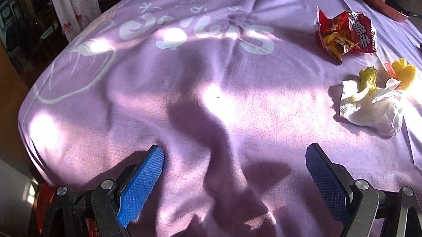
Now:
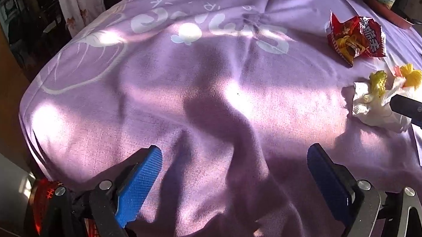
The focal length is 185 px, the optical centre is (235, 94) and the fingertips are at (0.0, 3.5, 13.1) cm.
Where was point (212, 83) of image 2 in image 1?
[192, 88]
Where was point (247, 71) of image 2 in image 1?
[229, 74]
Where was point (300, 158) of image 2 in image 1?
[279, 161]
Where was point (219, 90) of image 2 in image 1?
[198, 95]
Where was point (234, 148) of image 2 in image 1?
[211, 152]
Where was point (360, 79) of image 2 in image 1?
[349, 76]
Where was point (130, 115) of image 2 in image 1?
[116, 122]
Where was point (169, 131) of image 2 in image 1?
[152, 136]
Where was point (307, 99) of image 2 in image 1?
[291, 100]
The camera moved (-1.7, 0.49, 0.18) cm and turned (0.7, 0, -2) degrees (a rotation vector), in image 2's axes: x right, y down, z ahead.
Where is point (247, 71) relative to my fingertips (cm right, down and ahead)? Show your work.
In image 1: (229, 74)
Lens distortion: small
With the camera's turn undone = (229, 74) rotated by (-0.7, 0, 2) degrees = (230, 76)
Parallax in x = 230 − 247 = -17 px
Pixels from centre = 230 − 235 = -5 px
Depth = (focal length × move right − pixels from centre × move ahead) / parallax = (185 × (-1.7) − (-5) × 0.18) / (-17) = (-314.5 − (-0.9)) / (-17) = -313.6 / (-17) = 18.4 cm
Right of the camera = (x − centre x) × depth / focal length = (247 − 235) × 18.4 / 185 = 1.2 cm
Down from the camera = (y − centre y) × depth / focal length = (71 − 94) × 18.4 / 185 = -2.3 cm
From the fingertips = (right, down, depth) − fingertips = (1.2, -2.3, 18.4) − (0.0, 3.5, 13.1) = (1.2, -5.8, 5.3) cm
Between the fingers? no
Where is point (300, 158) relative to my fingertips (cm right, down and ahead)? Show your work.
In image 1: (279, 161)
Lens distortion: too large to triangulate
Depth ≈ 12.9 cm
Right of the camera ≈ 5.0 cm
Down from the camera ≈ 4.9 cm
From the fingertips = (right, down, depth) − fingertips = (5.0, 4.9, 12.9) − (0.0, 3.5, 13.1) = (5.0, 1.4, -0.2) cm
Between the fingers? maybe
